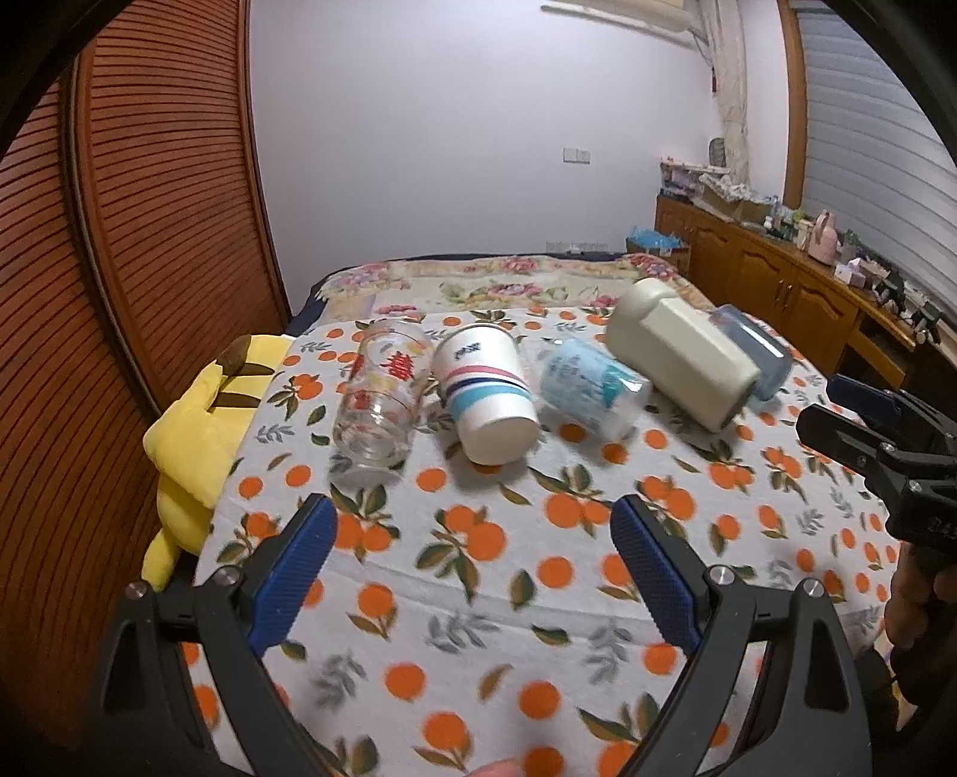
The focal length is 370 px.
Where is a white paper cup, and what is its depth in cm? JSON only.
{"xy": [477, 365], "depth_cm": 24.6}
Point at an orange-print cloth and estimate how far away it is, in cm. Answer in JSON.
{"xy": [473, 621], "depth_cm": 16.6}
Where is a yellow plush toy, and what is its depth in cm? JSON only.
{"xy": [197, 435], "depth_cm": 36.2}
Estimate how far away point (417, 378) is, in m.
0.262
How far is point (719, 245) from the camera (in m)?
1.468
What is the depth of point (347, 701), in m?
0.127
